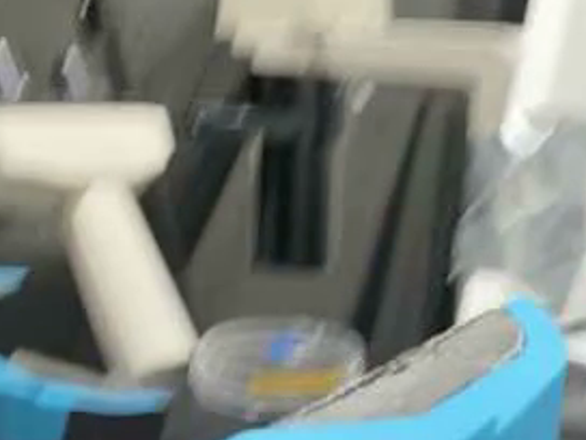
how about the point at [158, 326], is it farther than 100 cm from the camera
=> No.
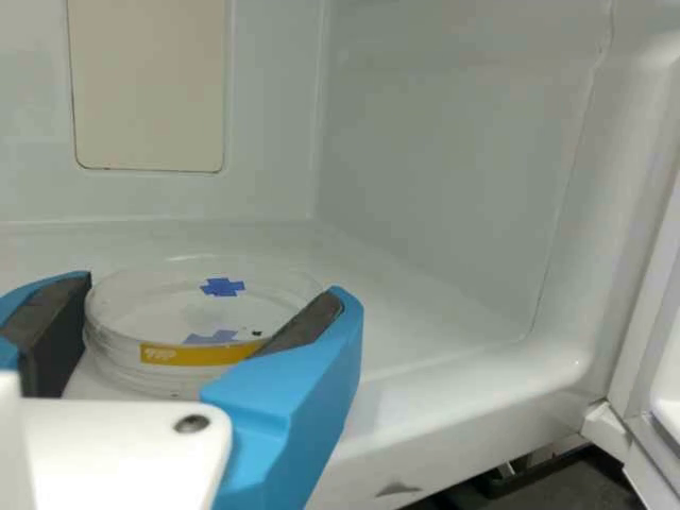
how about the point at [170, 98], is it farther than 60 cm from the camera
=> No.
